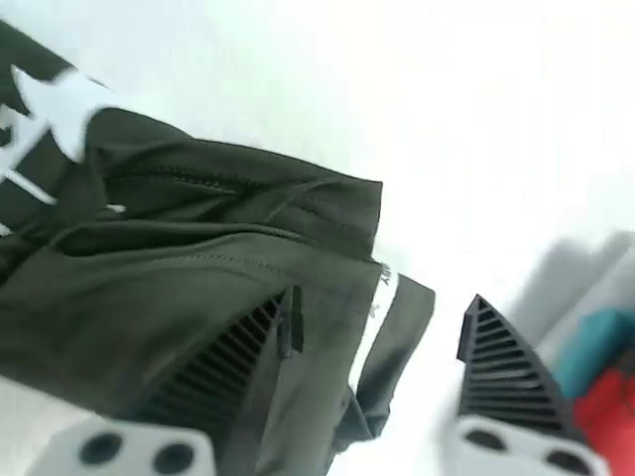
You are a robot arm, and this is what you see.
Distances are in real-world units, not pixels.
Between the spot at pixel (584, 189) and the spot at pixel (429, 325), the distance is 86 millimeters.
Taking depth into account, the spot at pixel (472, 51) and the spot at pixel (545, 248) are 85 millimeters apart.
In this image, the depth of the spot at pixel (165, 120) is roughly 165 millimeters.
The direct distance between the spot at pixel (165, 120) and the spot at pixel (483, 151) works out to 123 millimeters.
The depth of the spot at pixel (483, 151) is 179 millimeters.
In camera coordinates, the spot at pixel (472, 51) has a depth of 173 millimeters.
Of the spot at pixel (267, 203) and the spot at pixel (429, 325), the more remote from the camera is the spot at pixel (429, 325).
